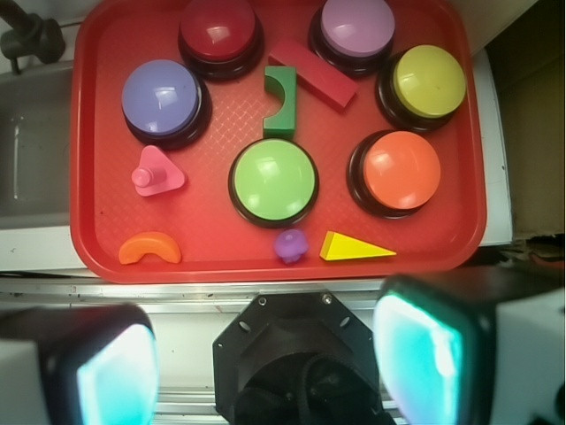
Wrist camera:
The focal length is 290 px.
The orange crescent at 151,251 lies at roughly 10.7 inches from the camera.
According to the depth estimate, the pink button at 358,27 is 10.5 inches from the camera.
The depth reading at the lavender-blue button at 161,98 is 10.1 inches.
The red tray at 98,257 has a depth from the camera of 10.7 inches.
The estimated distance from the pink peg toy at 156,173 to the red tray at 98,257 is 3.9 inches.
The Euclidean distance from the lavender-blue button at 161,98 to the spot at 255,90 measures 3.6 inches.
